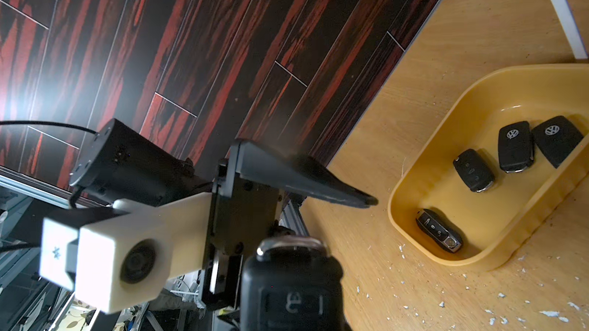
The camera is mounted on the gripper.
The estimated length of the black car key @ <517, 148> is 6.5 cm.
